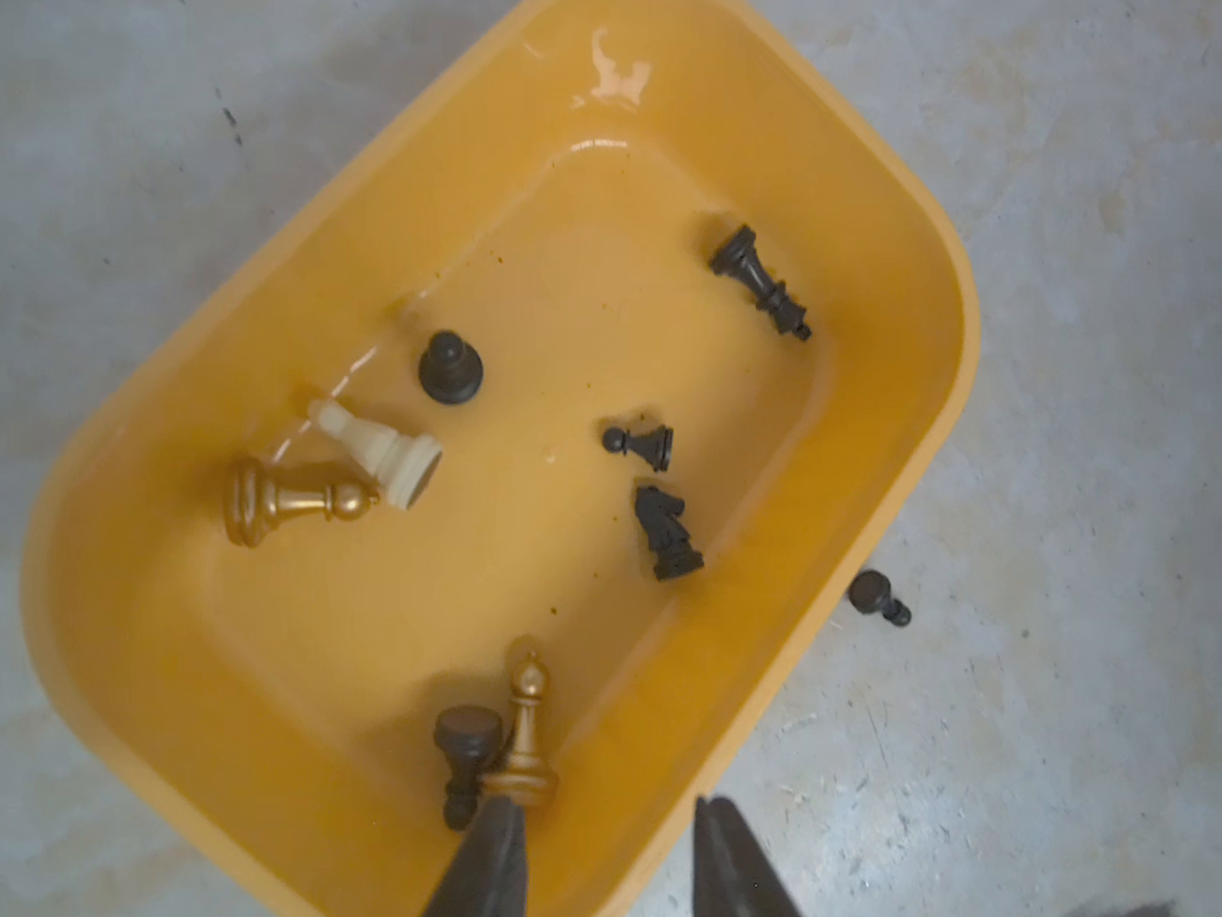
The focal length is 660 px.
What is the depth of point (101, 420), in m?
0.147
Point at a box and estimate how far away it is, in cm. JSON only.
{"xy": [888, 257], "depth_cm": 21.0}
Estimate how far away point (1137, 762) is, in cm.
26.0
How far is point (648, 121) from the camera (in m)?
0.236
